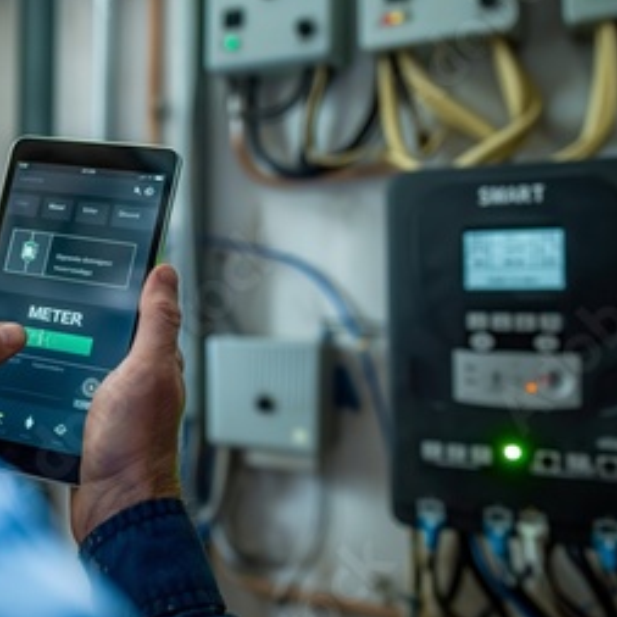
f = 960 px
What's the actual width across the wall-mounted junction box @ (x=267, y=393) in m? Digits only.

0.099

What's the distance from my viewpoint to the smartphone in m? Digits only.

0.457

